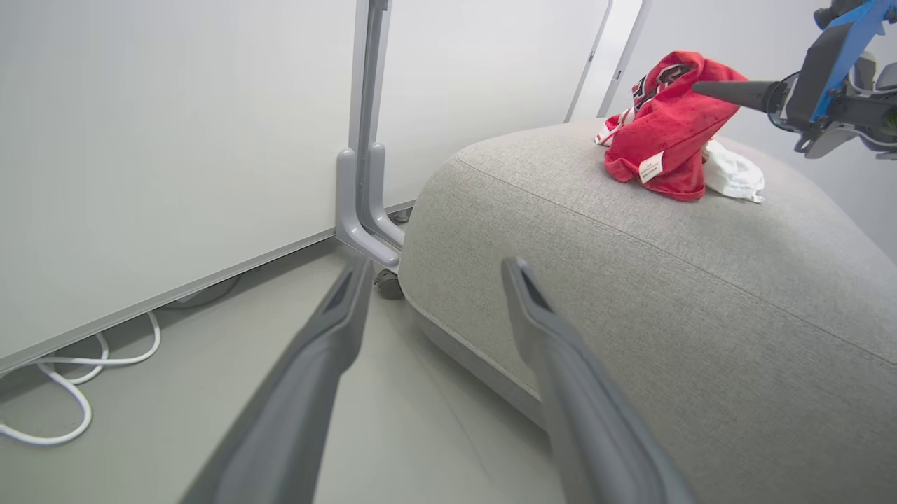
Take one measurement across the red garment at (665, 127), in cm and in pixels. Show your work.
True size ≈ 14.5 cm
Endpoints: (642, 185), (696, 52)
Size in pixels = √((696 − 642)² + (185 − 52)²) = 144 px
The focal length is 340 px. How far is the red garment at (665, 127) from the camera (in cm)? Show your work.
Depth = focal length × true size ÷ size in pixels = 340 × 14.5 ÷ 144 = 34.2 cm
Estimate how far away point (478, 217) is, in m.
0.385
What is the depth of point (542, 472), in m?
0.449
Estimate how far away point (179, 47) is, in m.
0.361
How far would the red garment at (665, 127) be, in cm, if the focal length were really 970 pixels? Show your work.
Depth = focal length × true size ÷ size in pixels = 970 × 14.5 ÷ 144 = 97.7 cm
